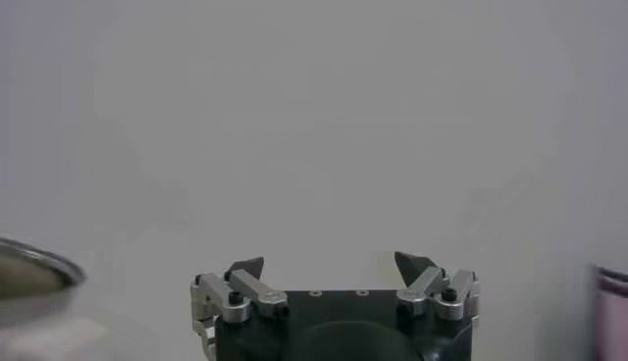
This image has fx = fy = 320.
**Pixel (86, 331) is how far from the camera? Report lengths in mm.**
280 millimeters

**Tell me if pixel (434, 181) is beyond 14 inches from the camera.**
yes

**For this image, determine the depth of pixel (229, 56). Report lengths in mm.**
693 millimeters

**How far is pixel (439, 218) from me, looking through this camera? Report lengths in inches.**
25.2 inches

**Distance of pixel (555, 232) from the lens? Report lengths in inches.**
25.2 inches

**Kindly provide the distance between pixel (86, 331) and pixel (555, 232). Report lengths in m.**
0.770 meters

